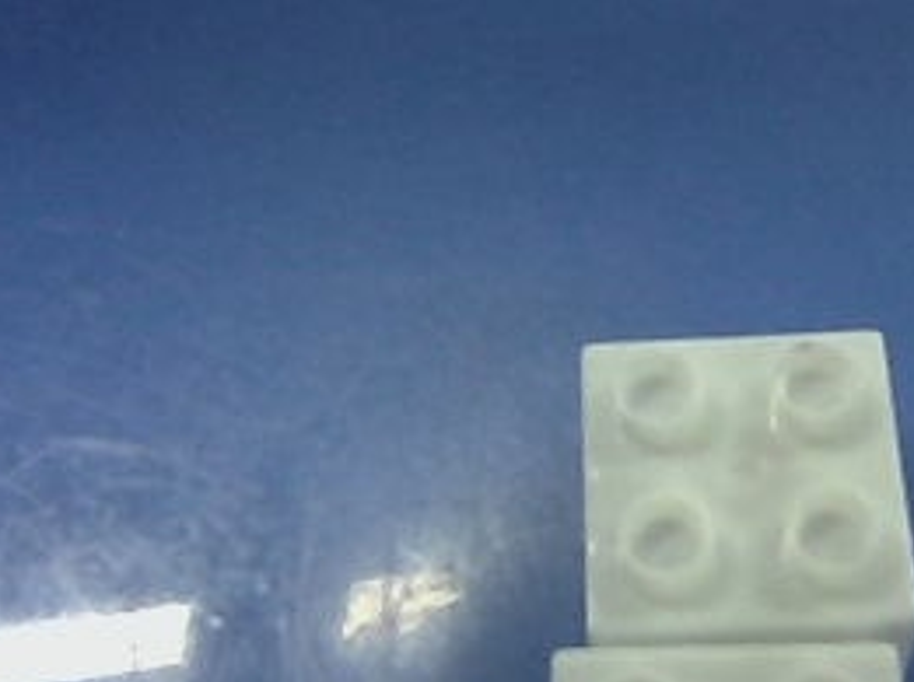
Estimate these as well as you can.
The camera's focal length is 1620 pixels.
Could you tell me whether the block seen at [744, 466] would fit into a gap 0.02 meters wide?
Answer:
no
